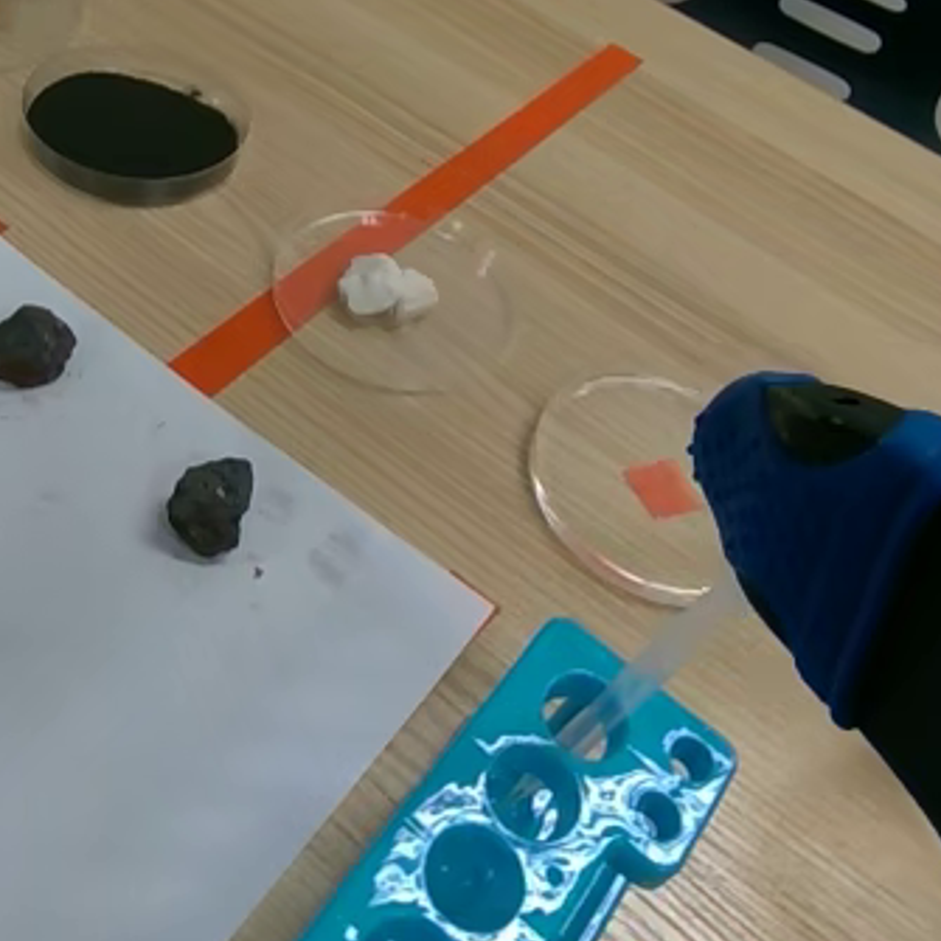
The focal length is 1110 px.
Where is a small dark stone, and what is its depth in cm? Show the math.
Position in the image: (35, 344)
Opposite edges: (12, 382), (47, 312)
Size in the image = sqrt((47 - 12)^2 + (382 - 312)^2) = 78 px
True size: about 2.4 cm
Distance = focal length * true size / size in the image = 1110 * 2.4 / 78 = 34.2 cm
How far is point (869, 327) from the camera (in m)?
0.449
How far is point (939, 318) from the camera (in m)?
0.462
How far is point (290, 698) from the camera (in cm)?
29.7
